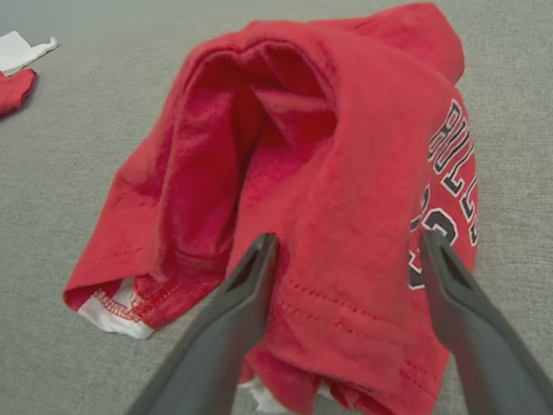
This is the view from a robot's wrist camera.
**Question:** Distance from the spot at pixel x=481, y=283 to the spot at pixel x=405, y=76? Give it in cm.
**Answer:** About 9.8 centimeters.

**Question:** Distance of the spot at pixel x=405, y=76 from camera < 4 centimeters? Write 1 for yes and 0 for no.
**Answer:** 0

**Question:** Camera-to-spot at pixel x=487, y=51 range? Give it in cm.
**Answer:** About 23.5 centimeters.

